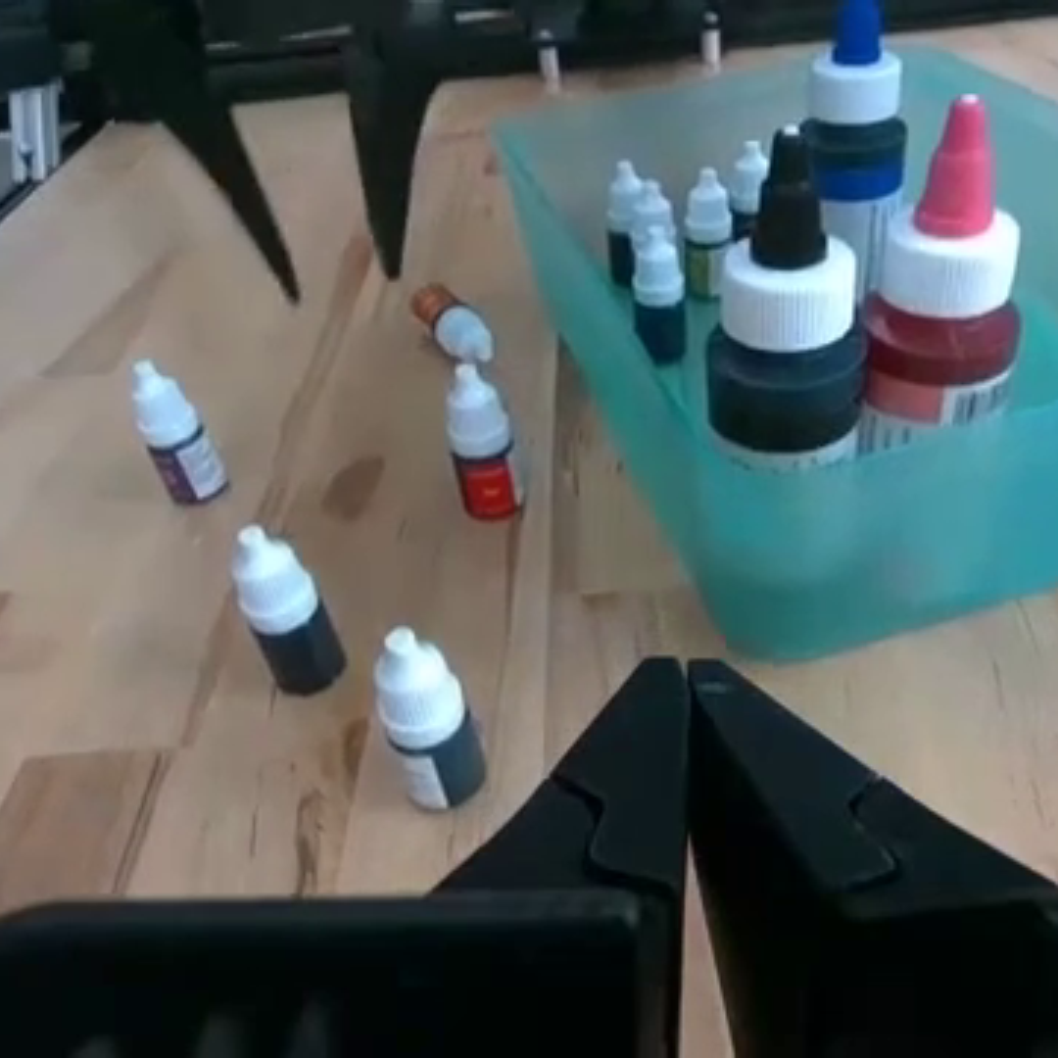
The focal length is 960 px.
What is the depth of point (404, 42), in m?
0.280
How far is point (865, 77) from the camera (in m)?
0.283
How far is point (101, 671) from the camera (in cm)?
26.2
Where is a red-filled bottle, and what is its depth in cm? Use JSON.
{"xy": [941, 312], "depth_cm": 19.6}
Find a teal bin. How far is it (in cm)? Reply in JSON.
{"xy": [841, 553], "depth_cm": 21.0}
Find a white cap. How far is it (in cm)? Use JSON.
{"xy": [274, 583], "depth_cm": 22.6}
